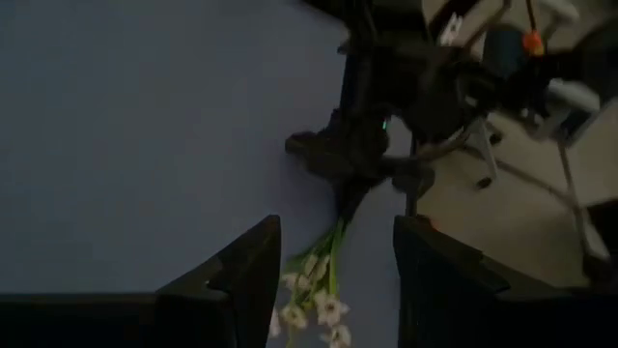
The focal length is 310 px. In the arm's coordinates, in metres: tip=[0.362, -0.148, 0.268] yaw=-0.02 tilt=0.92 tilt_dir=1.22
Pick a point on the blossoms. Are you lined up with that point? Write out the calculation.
Blossoms: pixel (329, 310)
Spot straight below the gripper: (221, 309)
Error right in the image ≈ 0.118 m
Error up in the image ≈ 0.002 m
Image right, in the arm's axes = (cos(yaw), sin(yaw)) = (cos(-0.02), sin(-0.02)) = (1.000, -0.020)
Image up, in the arm's axes = (-sin(yaw), cos(yaw)) = (0.020, 1.000)
Move = error right * image right + error up * image up = 0.118 * (1.000, -0.020) + 0.002 * (0.020, 1.000) = (0.118, 0.000) m
New position = tip + move = (0.362, -0.148) + (0.118, 0.000) = (0.480, -0.148) m
Distance to move = sqrt(0.118^2 + 0.000^2) = 0.118 m
Lined up (within 0.02 m)? 0.118 >= 0.02, so no
